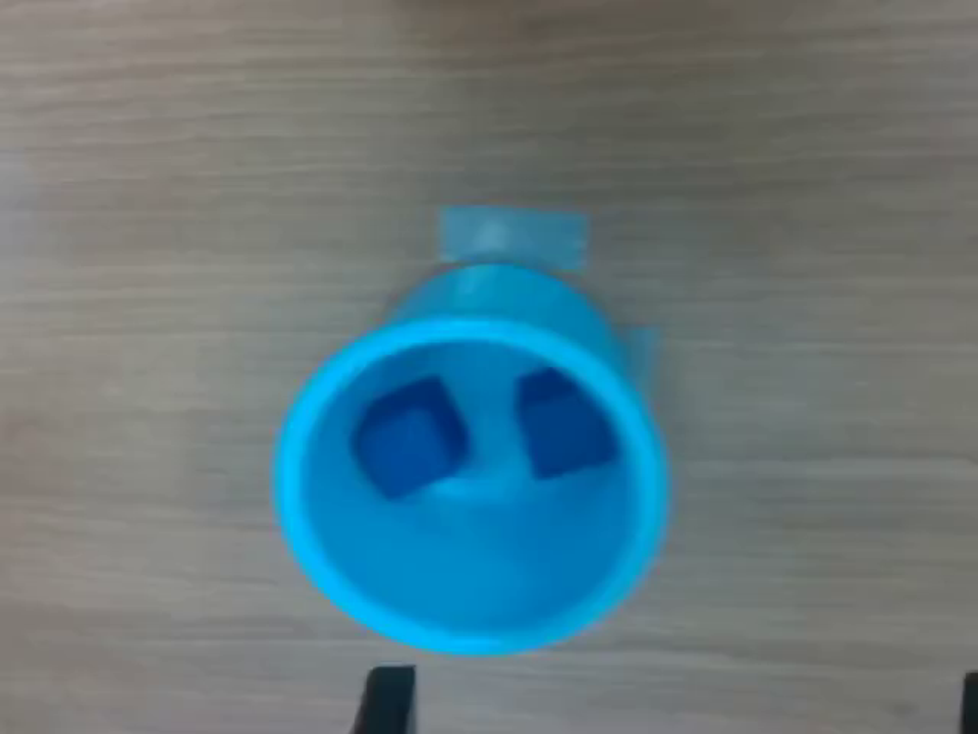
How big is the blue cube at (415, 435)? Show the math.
Actual span ≈ 3.5 cm
Endpoints: (360, 464), (459, 414)
Span in the image = √((459 − 360)² + (464 − 414)²) = 111 px
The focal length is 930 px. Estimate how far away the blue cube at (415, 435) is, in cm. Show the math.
Distance = focal length × actual span / span in the image = 930 × 3.5 / 111 = 29.3 cm
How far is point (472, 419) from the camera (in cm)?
30.5
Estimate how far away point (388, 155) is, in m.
0.28
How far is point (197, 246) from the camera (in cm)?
29.5
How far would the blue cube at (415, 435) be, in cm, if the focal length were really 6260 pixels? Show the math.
Distance = focal length × actual span / span in the image = 6260 × 3.5 / 111 = 197.4 cm
